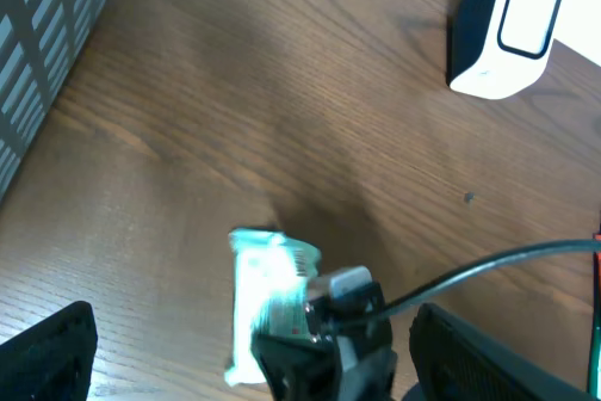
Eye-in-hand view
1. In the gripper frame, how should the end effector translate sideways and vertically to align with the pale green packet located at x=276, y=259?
Aligning the claw with the pale green packet located at x=276, y=259 in gripper coordinates takes 23 mm right and 135 mm down.
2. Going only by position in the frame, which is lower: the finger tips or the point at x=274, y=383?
In the frame, the point at x=274, y=383 appears lower than the finger tips.
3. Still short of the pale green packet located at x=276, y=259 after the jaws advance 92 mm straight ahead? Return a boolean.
true
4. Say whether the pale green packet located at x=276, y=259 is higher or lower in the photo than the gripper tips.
The pale green packet located at x=276, y=259 is higher in the photo.
